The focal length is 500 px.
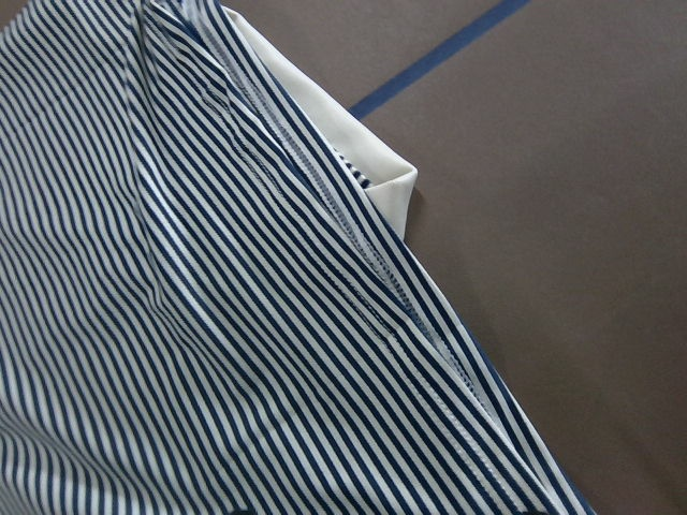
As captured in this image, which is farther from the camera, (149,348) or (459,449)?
(149,348)

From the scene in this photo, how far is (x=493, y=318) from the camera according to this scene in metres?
0.235

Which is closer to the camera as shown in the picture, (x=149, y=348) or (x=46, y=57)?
(x=149, y=348)

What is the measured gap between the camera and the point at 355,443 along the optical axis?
234mm

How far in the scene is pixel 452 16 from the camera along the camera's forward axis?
0.896 feet

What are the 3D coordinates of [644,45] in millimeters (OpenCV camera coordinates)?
(148, -104, 244)

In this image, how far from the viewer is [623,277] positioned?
22.5 centimetres

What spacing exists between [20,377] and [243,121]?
194 millimetres

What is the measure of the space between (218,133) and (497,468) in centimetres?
22.3

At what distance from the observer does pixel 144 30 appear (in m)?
0.307

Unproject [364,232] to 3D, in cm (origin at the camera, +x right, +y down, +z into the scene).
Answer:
(1.0, -1.2, 24.3)

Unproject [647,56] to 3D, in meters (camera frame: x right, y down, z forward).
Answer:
(0.149, -0.098, 0.242)

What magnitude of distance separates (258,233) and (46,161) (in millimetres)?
158

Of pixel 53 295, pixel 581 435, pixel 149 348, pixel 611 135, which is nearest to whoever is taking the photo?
pixel 581 435

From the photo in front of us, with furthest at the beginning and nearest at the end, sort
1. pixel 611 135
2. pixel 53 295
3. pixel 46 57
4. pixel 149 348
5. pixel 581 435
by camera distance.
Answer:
pixel 46 57 → pixel 53 295 → pixel 149 348 → pixel 611 135 → pixel 581 435

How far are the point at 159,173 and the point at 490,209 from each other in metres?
0.182

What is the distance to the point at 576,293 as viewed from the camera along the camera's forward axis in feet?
0.748

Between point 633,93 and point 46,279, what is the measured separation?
0.337 metres

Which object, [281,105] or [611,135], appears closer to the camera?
[611,135]

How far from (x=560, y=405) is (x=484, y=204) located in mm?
99

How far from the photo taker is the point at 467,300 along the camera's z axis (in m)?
0.240

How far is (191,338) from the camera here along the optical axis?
0.262 meters

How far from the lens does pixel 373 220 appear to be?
241 mm
